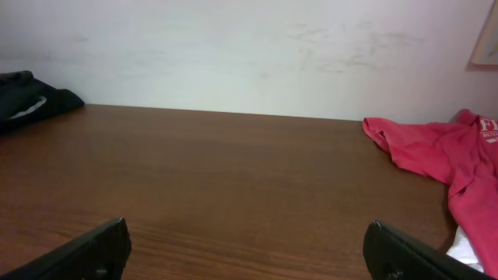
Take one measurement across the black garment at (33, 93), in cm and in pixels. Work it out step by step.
Actual size ≈ 12.3 cm
Edge pixels: (26, 71), (42, 119)
Apparent size = sqrt((42 - 26)^2 + (119 - 71)^2) = 51 px
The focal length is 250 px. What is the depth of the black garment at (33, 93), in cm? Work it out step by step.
Distance from the camera = focal length * actual size / apparent size = 250 * 12.3 / 51 = 60.3 cm
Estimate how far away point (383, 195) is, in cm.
36.9
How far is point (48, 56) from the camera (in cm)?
66.0
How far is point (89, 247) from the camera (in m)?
0.071
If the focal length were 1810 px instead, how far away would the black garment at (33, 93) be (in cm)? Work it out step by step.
Distance from the camera = focal length * actual size / apparent size = 1810 * 12.3 / 51 = 436.5 cm
